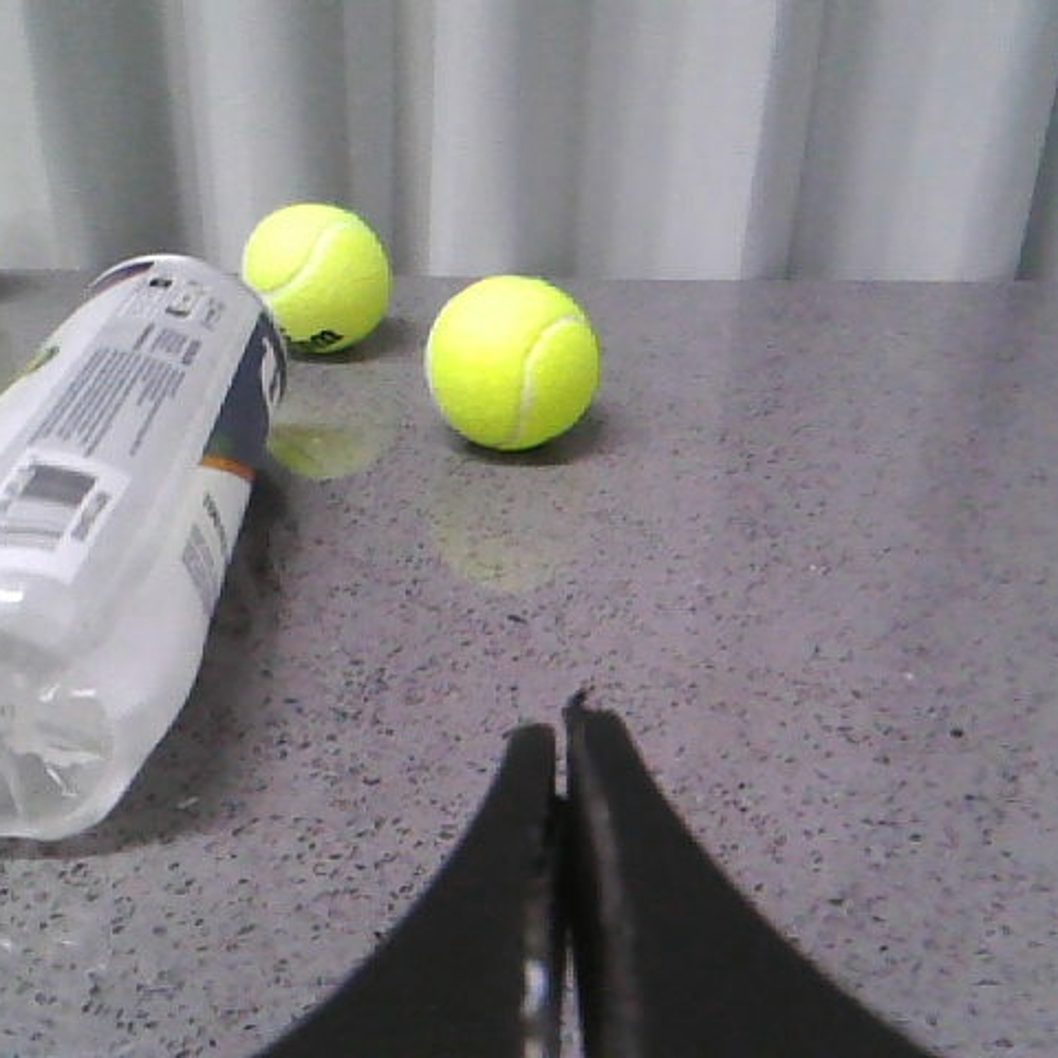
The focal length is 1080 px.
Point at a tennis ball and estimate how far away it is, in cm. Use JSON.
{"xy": [514, 347], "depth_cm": 39.9}
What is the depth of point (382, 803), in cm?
26.1
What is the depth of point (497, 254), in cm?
64.7
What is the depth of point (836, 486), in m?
0.423
